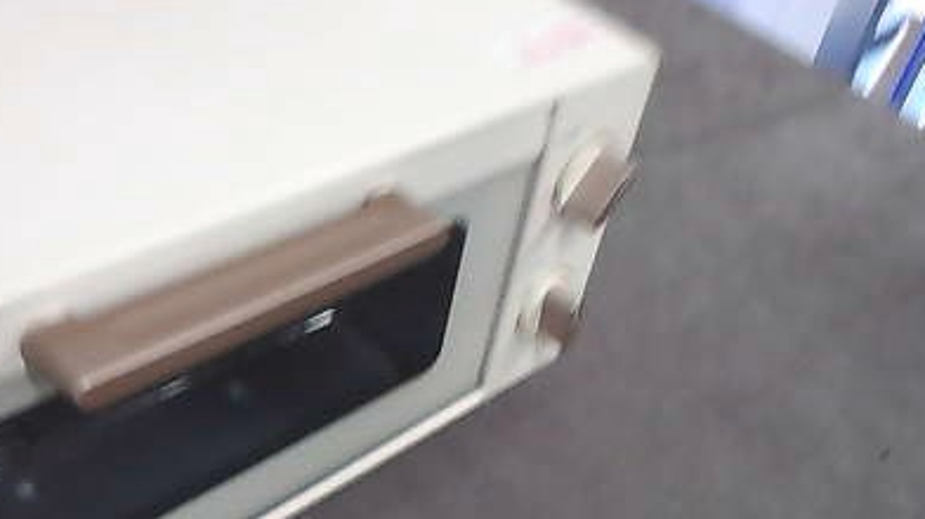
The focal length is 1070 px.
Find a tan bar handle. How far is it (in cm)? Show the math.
Location: (239, 296)
Endpoints: (40, 378), (443, 216)
Span in the image = √((443 − 40)² + (378 − 216)²) = 434 px
Physical span ≈ 13.5 cm
Distance = focal length × physical span ÷ span in the image = 1070 × 13.5 ÷ 434 = 33.3 cm
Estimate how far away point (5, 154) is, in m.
0.32
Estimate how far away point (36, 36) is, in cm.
36.2
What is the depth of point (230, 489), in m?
0.42
